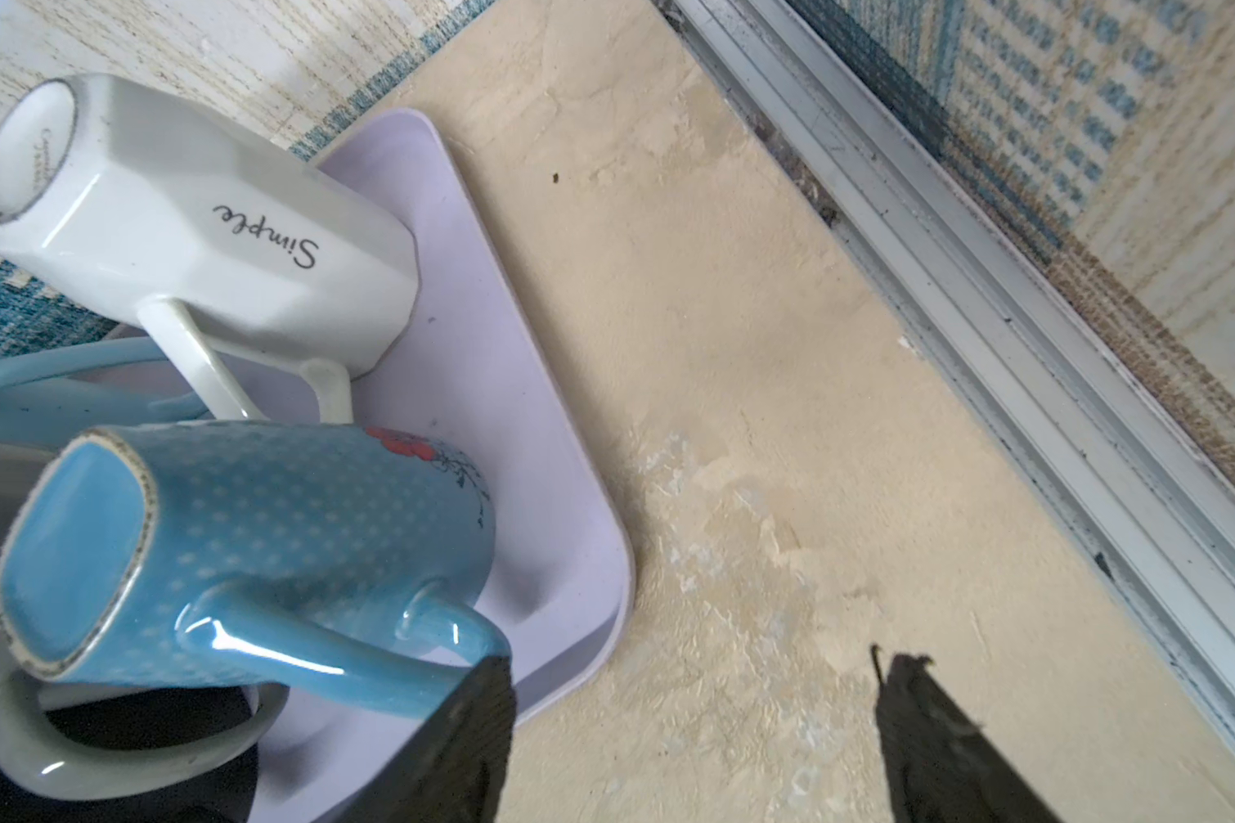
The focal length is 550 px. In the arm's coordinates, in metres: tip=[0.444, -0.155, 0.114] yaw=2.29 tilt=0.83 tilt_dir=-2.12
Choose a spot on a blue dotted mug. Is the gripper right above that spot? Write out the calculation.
Blue dotted mug: at (262, 523)
Going straight down, the gripper lands at: (781, 636)
Offset right in the image ≈ -0.116 m
Offset up in the image ≈ 0.030 m
Image right, in the arm's axes = (cos(yaw), sin(yaw)) = (cos(2.29), sin(2.29)) = (-0.659, 0.752)
Image up, in the arm's axes = (-sin(yaw), cos(yaw)) = (-0.752, -0.659)
Move = offset right * image right + offset up * image up = -0.116 * (-0.659, 0.752) + 0.030 * (-0.752, -0.659) = (0.054, -0.107) m
Goal = tip + move = (0.444, -0.155) + (0.054, -0.107) = (0.498, -0.262) m
Length of the move = sqrt(0.054^2 + (-0.107)^2) = 0.120 m
Lined up (within 0.02 m)? 0.120 >= 0.02, so no
